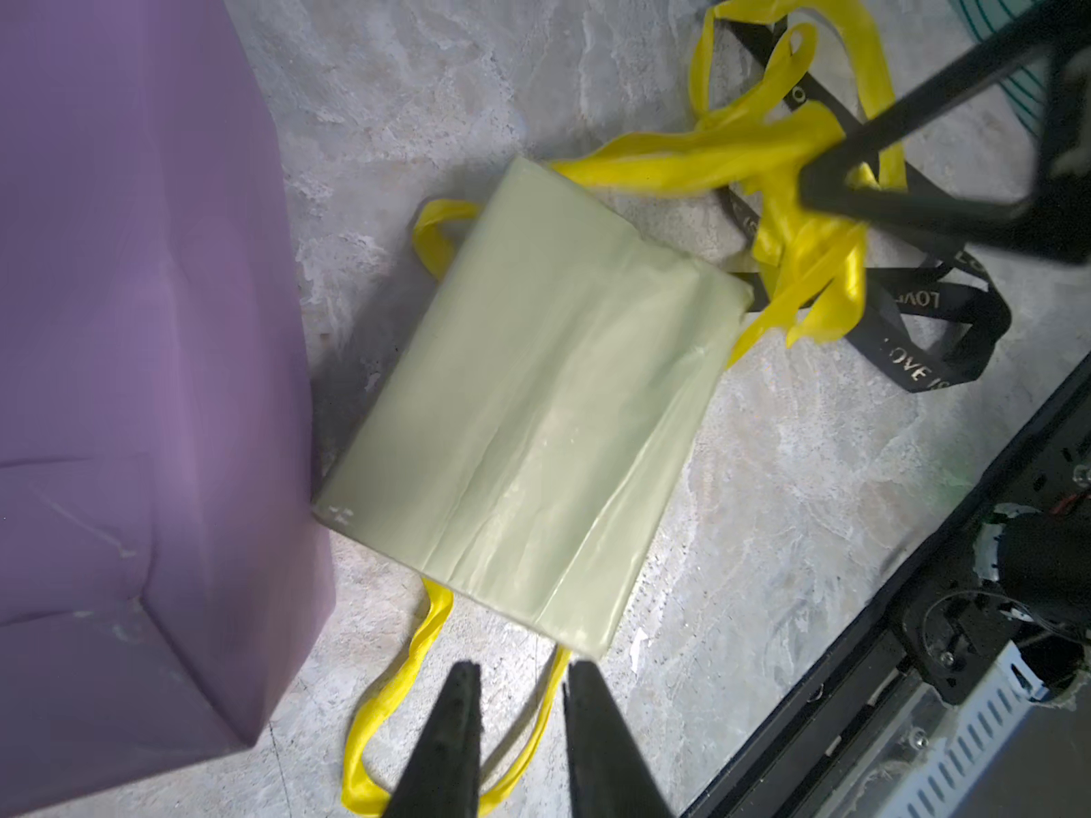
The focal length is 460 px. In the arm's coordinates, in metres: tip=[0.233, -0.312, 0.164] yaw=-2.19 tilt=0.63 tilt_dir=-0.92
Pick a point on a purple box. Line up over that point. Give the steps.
Purple box: pixel (105, 598)
Spot straight below the gripper: (475, 582)
Offset right in the picture ≈ -0.089 m
Offset up in the picture ≈ 0.014 m (measured in the arm's xy plane; from this camera angle, the point appears below the landing spot)
Picture right, in the arm's axes = (cos(yaw), sin(yaw)) = (cos(-2.19), sin(-2.19)) = (-0.580, -0.814)
Picture up, in the arm's axes = (-sin(yaw), cos(yaw)) = (0.814, -0.580)
Move = offset right · picture right + offset up · picture up = -0.089 · (-0.580, -0.814) + 0.014 · (0.814, -0.580) = (0.063, 0.064) m
New position = tip + move = (0.233, -0.312) + (0.063, 0.064) = (0.296, -0.248) m
Length of the move = √(0.063² + 0.064²) = 0.090 m
Lined up before moving (within 0.02 m)? 0.090 ≥ 0.02, so no
